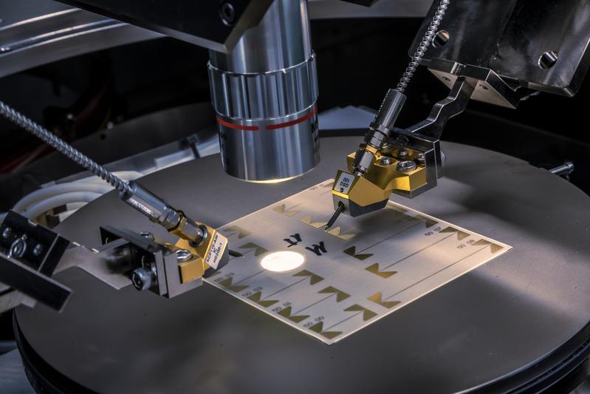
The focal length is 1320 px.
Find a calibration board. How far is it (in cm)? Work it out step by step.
Position in the image: (345, 262)
Opposite edges: (205, 279), (509, 248)
Span in the image = sqrt((509 - 205)**2 + (279 - 248)**2) = 306 px
Actual span ~ 9.8 cm
Depth = focal length * actual span / span in the image = 1320 * 9.8 / 306 = 42.3 cm
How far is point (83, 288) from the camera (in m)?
0.427
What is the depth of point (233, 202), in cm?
47.4
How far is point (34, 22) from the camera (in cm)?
55.2
